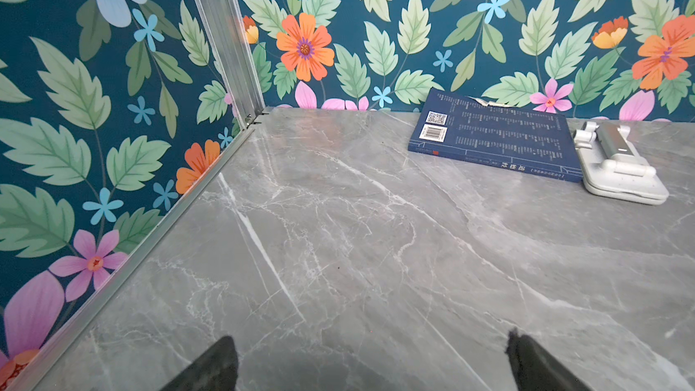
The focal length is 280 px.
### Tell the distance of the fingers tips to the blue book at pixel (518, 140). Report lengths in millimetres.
About 314 millimetres

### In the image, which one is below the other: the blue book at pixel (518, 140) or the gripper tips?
The gripper tips

